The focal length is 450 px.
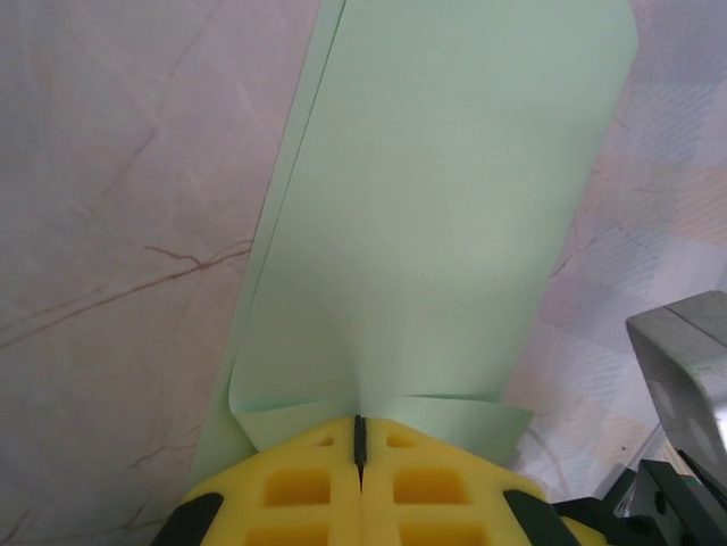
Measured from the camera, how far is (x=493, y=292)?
0.119 m

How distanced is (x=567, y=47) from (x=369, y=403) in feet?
0.317

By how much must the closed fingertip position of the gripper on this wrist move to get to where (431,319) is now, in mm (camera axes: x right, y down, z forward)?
(16, -25, 9)

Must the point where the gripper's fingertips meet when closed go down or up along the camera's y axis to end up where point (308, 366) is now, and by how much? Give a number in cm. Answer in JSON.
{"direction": "up", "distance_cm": 1.9}

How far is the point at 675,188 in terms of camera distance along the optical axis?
0.223 metres

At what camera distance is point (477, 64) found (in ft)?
0.282

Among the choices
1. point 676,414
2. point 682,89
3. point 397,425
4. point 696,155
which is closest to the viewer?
point 397,425

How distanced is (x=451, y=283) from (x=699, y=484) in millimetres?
109

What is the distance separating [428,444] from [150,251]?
5.4 cm

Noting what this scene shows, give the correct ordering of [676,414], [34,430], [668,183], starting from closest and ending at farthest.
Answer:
[34,430], [676,414], [668,183]

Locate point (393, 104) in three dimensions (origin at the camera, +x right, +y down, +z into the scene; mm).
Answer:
(6, -28, 74)

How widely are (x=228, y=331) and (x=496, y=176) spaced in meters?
0.071

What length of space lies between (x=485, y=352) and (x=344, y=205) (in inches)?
2.92

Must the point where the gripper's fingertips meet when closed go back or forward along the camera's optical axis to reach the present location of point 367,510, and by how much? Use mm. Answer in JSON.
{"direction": "back", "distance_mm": 34}

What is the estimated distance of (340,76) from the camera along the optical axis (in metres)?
0.065

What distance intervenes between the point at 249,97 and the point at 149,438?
0.159 ft

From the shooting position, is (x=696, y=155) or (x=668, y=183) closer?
(x=668, y=183)

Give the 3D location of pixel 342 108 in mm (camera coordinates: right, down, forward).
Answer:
(-2, -25, 67)

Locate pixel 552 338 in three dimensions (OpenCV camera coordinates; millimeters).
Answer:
(72, 24, 164)

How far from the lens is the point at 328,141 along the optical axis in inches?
2.66

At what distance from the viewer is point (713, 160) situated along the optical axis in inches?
10.56

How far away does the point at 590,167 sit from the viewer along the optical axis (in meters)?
0.139

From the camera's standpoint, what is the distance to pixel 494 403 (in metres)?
0.144

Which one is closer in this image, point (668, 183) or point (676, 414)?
point (676, 414)

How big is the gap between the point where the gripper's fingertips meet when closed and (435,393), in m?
0.029

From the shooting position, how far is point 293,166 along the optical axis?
0.065 meters

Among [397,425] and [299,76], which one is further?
[397,425]
